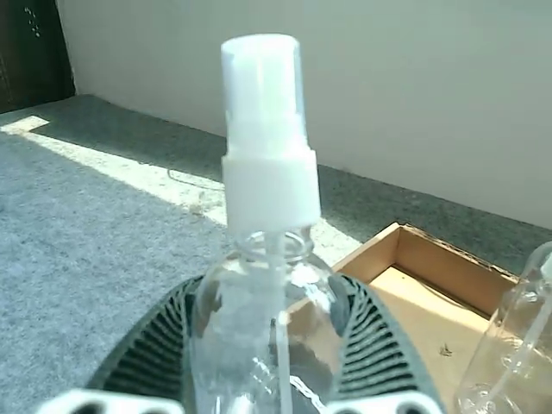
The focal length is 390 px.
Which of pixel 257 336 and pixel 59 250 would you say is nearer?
pixel 257 336

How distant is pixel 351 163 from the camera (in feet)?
1.606

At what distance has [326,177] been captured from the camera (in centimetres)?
48.2

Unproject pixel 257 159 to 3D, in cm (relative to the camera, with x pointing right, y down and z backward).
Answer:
(-0.6, -1.1, -8.6)

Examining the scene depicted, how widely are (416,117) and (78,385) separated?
387 mm

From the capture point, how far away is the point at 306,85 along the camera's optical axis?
47.3cm

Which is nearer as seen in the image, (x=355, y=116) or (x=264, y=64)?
(x=264, y=64)

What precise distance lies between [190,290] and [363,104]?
0.387m

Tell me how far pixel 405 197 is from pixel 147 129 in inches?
15.12

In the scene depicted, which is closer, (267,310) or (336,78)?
(267,310)

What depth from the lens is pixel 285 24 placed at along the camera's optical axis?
45.0cm

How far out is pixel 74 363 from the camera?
24.9 centimetres

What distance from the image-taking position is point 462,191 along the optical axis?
1.430ft

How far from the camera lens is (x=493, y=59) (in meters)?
0.365

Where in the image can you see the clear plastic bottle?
(260, 346)

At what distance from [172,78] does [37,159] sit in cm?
21.2

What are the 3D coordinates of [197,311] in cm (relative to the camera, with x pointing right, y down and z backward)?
(-2.3, 2.7, -10.1)

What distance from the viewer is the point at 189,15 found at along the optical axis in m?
0.509
